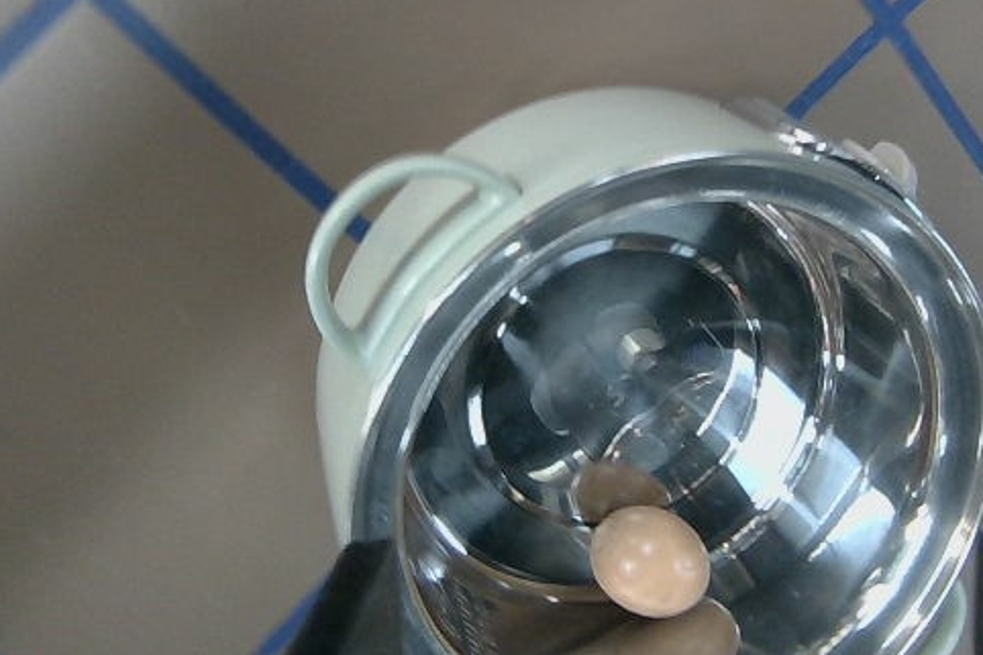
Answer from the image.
Would a gripper nudging the lid straight to the image's closest side edge push it right or left? Format: JSON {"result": "right"}
Would the lid sit on the right once the photo is rotated through 180 degrees? Format: JSON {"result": "no"}
If a horizontal line sweeps up the photo from its bottom edge, which would it touch first, the lid or the egg at (647, 558)? Format: JSON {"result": "the egg"}
Because of the egg at (647, 558), which side of the frame is the safe lane, left or right? Format: JSON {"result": "left"}
